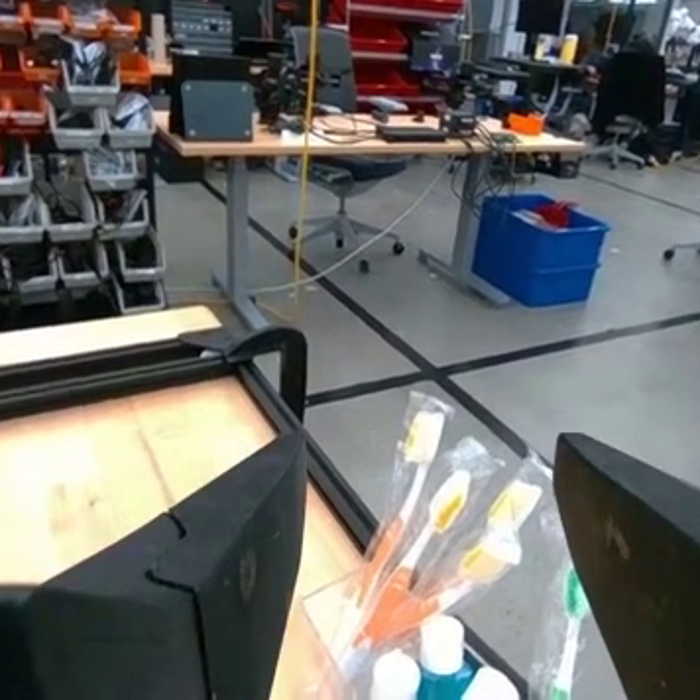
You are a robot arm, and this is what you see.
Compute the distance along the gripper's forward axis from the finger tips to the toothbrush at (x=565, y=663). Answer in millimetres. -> About 130 millimetres.
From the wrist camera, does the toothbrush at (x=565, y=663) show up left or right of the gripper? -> Right.
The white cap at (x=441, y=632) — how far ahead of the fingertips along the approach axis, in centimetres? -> About 16.1 centimetres.
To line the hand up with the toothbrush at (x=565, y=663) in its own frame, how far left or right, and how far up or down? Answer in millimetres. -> Right: 82 millimetres, down: 187 millimetres.
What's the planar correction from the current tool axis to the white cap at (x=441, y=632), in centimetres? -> Right: 2.7 centimetres, down: 19.8 centimetres.
